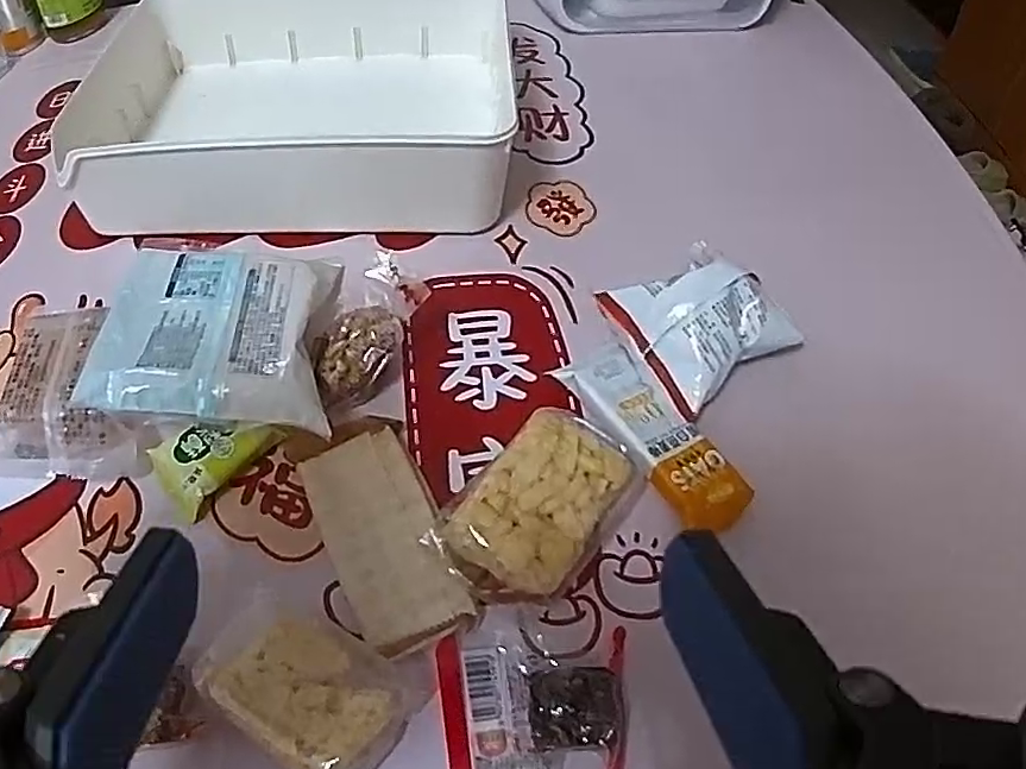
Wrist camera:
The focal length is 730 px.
> To carry something from the pale blue flat pouch over to the orange-ended sachet located at (677, 447), which direction in the camera image does the arm travel, right or left?
right
> Placing a thin print of this photo face down on a lightbox and looking down through the paper, which side would the orange-ended sachet located at (677, 447) appear on: right or left?
left
> If the two vertical halves of the frame changed places, would the part of the white crinkled bag located at (700, 328) be found to the right of the centre line?
no
> To move the pale blue flat pouch toward the middle of the image, do I slide it left or right?
right
> If this photo were printed on thin paper, held up to a light and viewed from the back, on which side would the small green packet located at (213, 459) be: left or right?
right
